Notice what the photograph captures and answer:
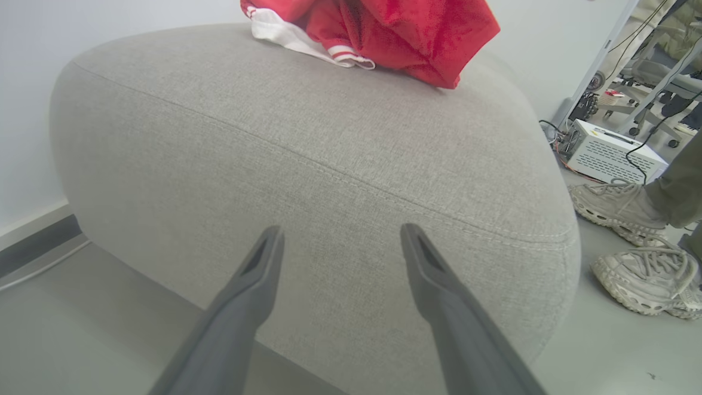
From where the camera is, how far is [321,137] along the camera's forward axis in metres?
0.22

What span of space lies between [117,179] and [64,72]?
0.430 feet

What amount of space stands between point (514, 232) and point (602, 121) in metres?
2.55

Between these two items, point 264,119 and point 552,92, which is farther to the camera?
point 552,92

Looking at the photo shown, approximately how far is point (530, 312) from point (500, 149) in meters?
0.13

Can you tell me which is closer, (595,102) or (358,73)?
(358,73)

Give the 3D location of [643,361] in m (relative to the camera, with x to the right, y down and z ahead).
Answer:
(0.559, 0.311, 0.508)

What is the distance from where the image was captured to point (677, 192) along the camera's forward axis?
0.66 m

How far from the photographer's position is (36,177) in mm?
417

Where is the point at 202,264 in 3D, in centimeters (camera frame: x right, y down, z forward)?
(-14.1, 6.4, 27.4)

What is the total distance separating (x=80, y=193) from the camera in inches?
12.20

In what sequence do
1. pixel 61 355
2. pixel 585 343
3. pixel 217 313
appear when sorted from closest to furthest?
1. pixel 217 313
2. pixel 61 355
3. pixel 585 343

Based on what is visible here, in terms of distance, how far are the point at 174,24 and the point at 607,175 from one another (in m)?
1.44

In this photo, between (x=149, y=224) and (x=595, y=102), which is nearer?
(x=149, y=224)

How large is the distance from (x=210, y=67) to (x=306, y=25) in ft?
0.37

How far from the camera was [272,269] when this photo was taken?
0.285 ft

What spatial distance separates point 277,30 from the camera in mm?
312

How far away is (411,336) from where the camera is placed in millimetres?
212

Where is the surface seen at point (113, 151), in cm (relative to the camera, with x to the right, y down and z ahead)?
(-21.4, -4.2, 25.8)

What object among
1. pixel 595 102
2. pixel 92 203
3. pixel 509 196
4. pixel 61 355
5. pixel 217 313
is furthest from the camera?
pixel 595 102

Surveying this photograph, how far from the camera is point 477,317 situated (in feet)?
0.22

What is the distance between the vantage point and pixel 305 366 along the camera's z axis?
290 mm

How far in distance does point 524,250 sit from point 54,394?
52.4cm
